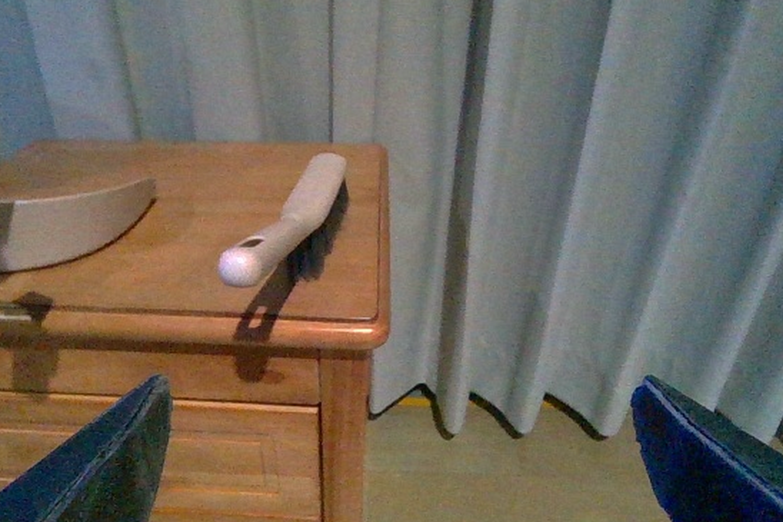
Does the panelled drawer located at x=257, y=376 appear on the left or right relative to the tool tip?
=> left
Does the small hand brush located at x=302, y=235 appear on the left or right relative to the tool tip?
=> left
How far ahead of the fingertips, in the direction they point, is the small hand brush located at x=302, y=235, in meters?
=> 0.303 m
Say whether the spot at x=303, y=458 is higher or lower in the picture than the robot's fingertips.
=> lower
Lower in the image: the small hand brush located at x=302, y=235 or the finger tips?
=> the finger tips
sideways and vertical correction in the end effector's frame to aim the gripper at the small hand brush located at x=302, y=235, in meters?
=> left: 0.046 m, down: 0.120 m
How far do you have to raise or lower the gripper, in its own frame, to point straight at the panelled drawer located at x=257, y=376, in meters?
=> down: 0.237 m
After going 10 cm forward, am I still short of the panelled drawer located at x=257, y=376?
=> yep
